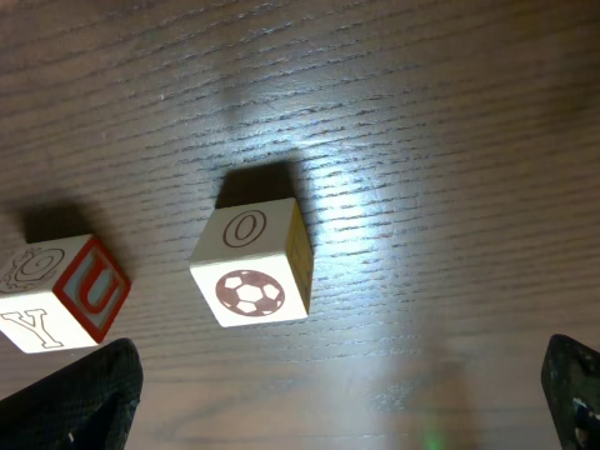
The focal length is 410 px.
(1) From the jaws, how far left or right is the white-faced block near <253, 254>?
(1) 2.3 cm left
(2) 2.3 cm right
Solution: (1) 2.3 cm left
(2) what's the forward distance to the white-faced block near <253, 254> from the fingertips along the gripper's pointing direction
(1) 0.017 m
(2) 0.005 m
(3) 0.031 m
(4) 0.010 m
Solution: (3) 0.031 m
